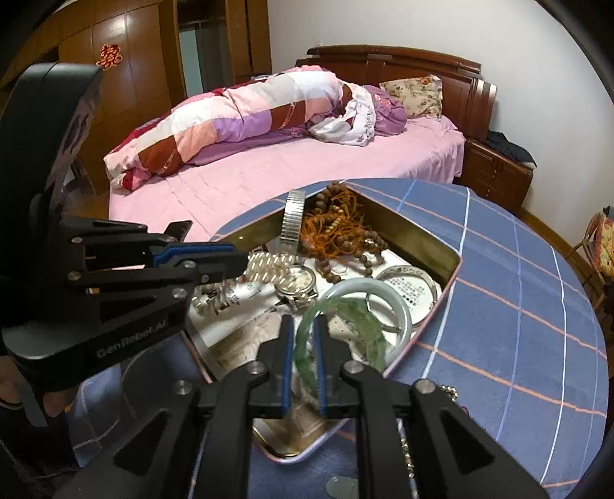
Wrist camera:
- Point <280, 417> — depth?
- 6 centimeters
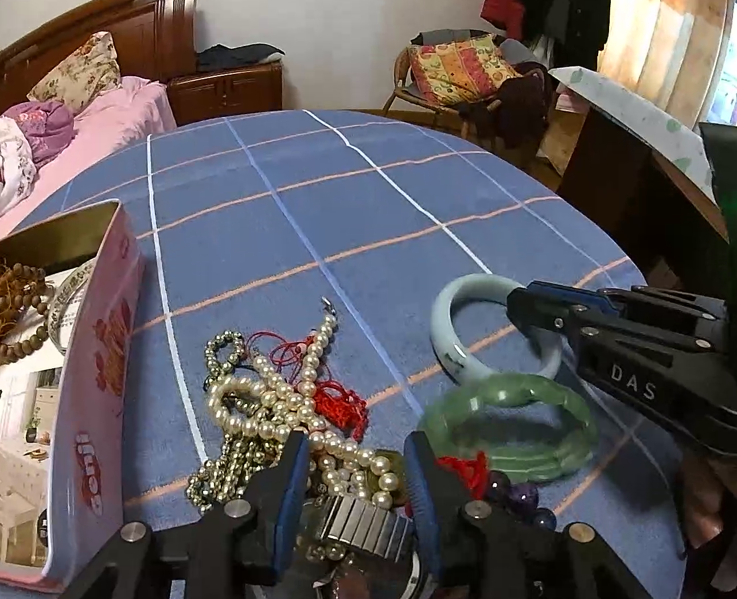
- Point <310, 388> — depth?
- 14 centimeters
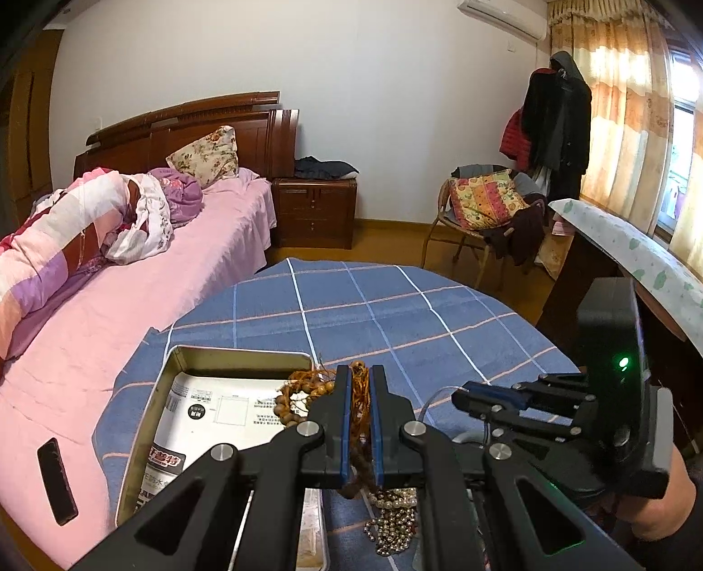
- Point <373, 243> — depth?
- 203 centimeters
